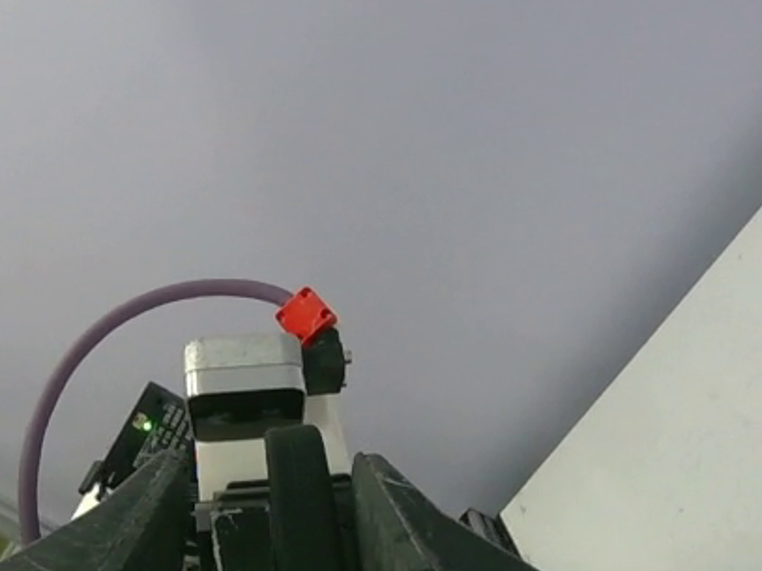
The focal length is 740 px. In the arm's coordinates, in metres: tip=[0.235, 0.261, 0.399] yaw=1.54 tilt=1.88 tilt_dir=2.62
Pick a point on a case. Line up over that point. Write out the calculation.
Case: pixel (309, 564)
Spot straight below the gripper: right of the image
Error right in the image ≈ -0.001 m
Error up in the image ≈ -0.029 m
Image right, in the arm's axes = (cos(yaw), sin(yaw)) = (cos(1.54), sin(1.54)) = (0.031, 1.000)
Image up, in the arm's axes = (-sin(yaw), cos(yaw)) = (-1.000, 0.031)
Move = error right * image right + error up * image up = -0.001 * (0.031, 1.000) + (-0.029) * (-1.000, 0.031) = (0.029, -0.002) m
Goal = tip + move = (0.235, 0.261) + (0.029, -0.002) = (0.264, 0.259) m
Distance to move = sqrt(0.029^2 + (-0.002)^2) = 0.029 m
Already lined up (within 0.02 m)? 0.029 >= 0.02, so no
